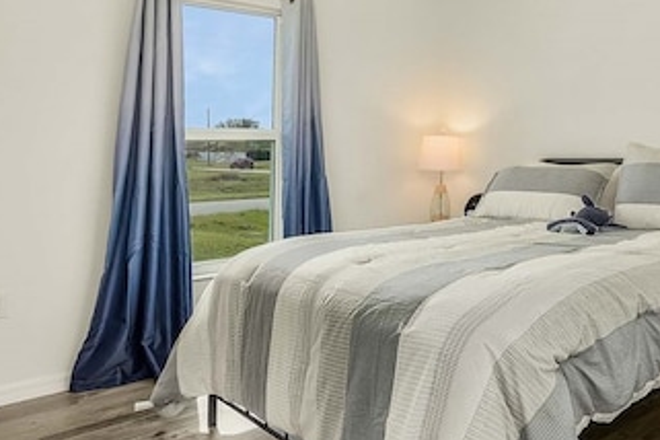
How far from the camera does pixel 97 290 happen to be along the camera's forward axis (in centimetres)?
351

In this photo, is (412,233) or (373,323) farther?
(412,233)

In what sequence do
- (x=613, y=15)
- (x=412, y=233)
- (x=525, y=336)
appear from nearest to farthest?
(x=525, y=336), (x=412, y=233), (x=613, y=15)

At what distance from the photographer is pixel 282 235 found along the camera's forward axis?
409cm

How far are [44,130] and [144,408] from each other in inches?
54.3

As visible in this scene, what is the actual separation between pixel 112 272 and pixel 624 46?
3008mm

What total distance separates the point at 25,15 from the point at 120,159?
0.79 m

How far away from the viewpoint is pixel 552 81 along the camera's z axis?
3.87 m

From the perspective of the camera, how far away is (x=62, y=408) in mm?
3208

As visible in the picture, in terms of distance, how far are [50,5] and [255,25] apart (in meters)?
1.17

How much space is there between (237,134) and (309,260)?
1812mm

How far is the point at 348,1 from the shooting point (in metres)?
4.18

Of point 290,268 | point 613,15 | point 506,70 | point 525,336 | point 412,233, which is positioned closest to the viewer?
point 525,336

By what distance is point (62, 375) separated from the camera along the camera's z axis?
3.45 meters

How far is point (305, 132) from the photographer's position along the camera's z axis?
3.94m

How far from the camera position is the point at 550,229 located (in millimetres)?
2901

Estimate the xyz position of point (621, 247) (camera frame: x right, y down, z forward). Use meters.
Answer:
(1.12, 0.11, 2.35)

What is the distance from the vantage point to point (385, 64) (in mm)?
4398

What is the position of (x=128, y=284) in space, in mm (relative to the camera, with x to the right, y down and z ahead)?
(-963, 299, 3418)

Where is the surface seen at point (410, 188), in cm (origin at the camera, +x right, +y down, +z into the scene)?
(60, -24, 465)

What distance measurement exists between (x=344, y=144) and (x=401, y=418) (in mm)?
2738

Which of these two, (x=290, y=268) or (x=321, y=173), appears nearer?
(x=290, y=268)
